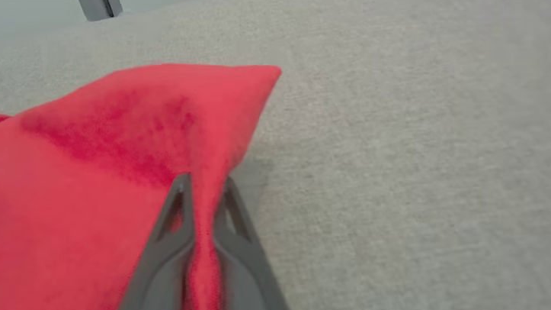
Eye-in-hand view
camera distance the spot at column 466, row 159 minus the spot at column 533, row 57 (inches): -2
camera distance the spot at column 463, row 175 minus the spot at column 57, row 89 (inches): -2
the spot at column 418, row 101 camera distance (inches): 8
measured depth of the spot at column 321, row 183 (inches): 7
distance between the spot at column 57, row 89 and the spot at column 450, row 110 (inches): 9
